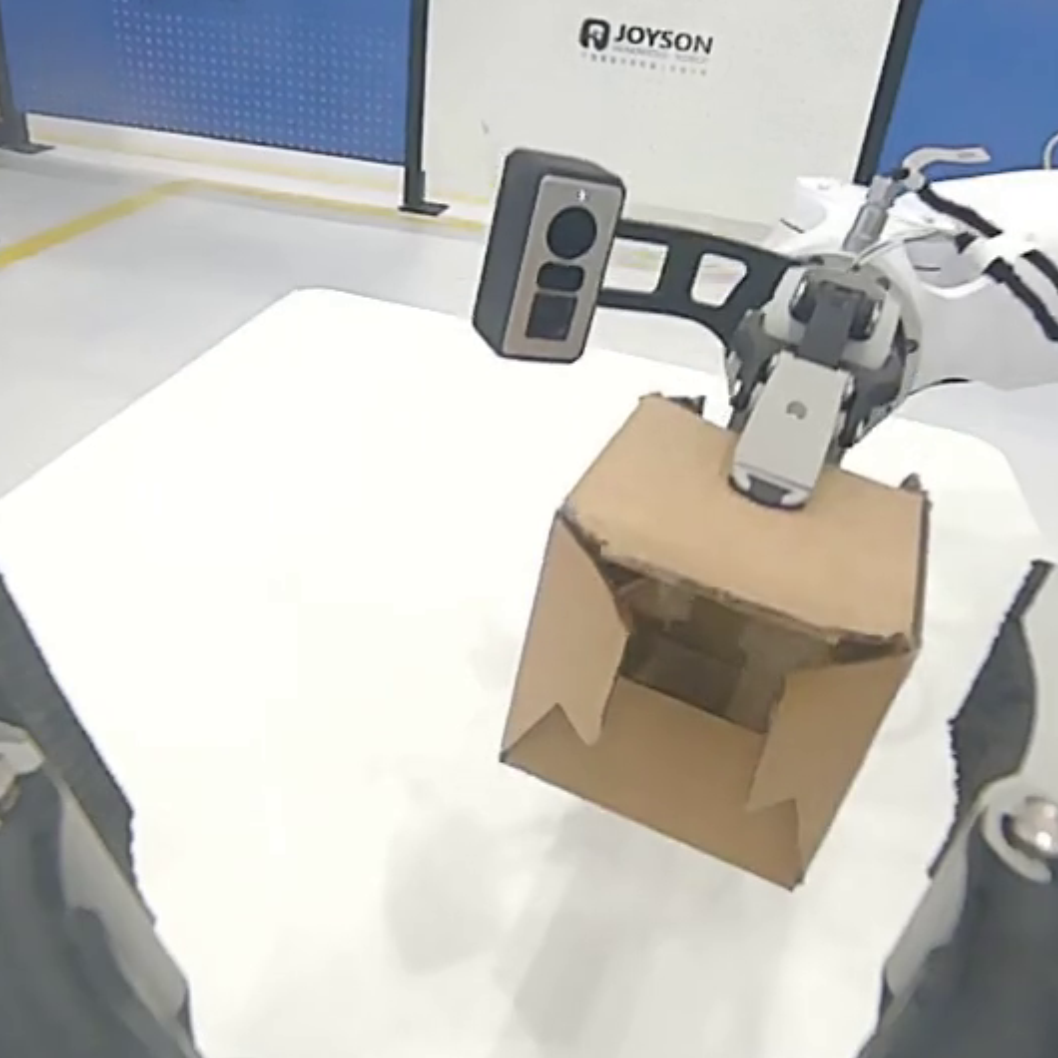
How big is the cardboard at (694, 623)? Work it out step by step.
Physical span ≈ 8.0 cm
Edges: (544, 561), (888, 704)
Apparent span = √((888 - 544)² + (704 - 561)²) = 373 px
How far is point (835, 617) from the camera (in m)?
0.197
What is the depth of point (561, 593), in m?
0.221
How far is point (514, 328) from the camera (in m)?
0.326
